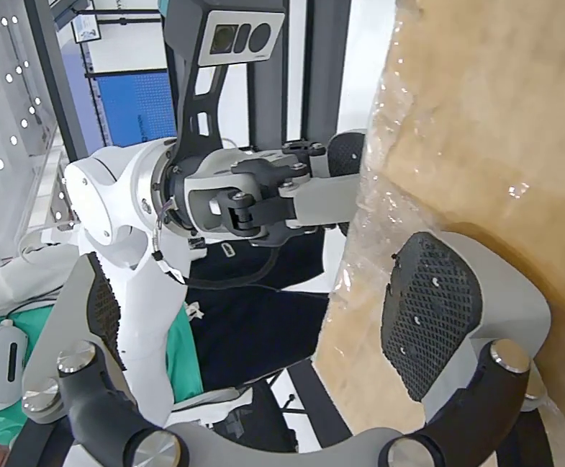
What's the distance from my viewpoint to the surface at (278, 231)?
1: 5.0 inches
2: 3.5 inches
3: 7.2 inches
3
How far would I have to move to get from the surface at (132, 267) to the surface at (205, 207) in a straight line?
1: 3.1 inches
2: 6.2 inches
3: 1.5 inches
2
How much distance separates the camera from the surface at (509, 316)?
1: 3.3 inches
2: 5.7 inches
1
Let me know whether the surface at (205, 207) is farther from the camera than 3.4 inches.
1: Yes
2: No
1
Find the depth of the surface at (69, 294).
1: 2.6 inches
2: 4.0 inches
3: 1.7 inches
2
Work out how far the surface at (217, 390) is from the camera's viewpoint.
1: 63.1 inches
2: 17.8 inches
3: 9.4 inches
4: 33.5 inches
4
Say how far the surface at (509, 316) is from the surface at (69, 294).
1: 2.2 inches
2: 4.7 inches
3: 10.3 inches
2
What's the length of the vector from the surface at (217, 390) to the surface at (278, 231)?
1: 21.7 inches
2: 10.7 inches
3: 30.9 inches
4: 15.2 inches
3
